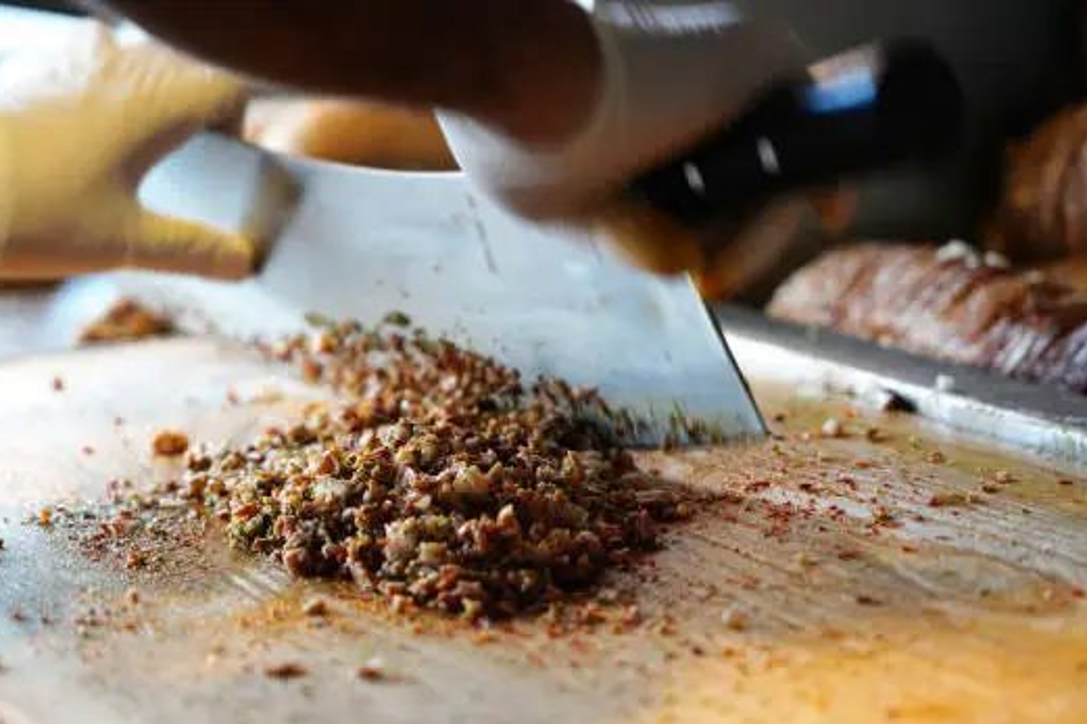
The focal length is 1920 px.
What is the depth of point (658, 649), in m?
0.567
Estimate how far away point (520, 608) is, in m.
0.599
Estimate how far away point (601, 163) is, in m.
0.587
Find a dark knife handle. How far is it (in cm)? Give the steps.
Pixel: (816, 134)
Endpoints: (641, 201), (954, 80)
Apparent span = sqrt((954 - 641)**2 + (201 - 80)**2) = 336 px
True span ~ 10.0 cm
Depth = focal length * true span / apparent span = 1920 * 10.0 / 336 = 57.1 cm
